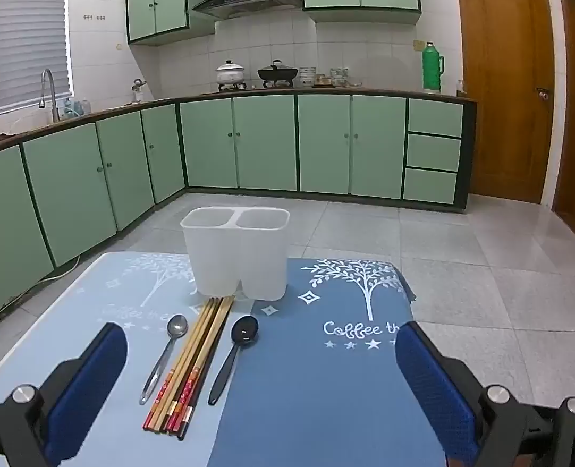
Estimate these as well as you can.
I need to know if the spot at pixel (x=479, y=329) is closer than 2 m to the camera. Yes.
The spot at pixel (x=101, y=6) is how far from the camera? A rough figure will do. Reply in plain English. Estimated at 1.8 m.
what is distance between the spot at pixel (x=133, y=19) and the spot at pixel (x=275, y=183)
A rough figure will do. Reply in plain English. Looks like 1.9 m.
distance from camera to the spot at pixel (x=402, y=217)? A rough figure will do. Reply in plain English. It's about 2.0 m away.
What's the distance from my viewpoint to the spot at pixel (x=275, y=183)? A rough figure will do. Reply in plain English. I'd say 2.4 m.
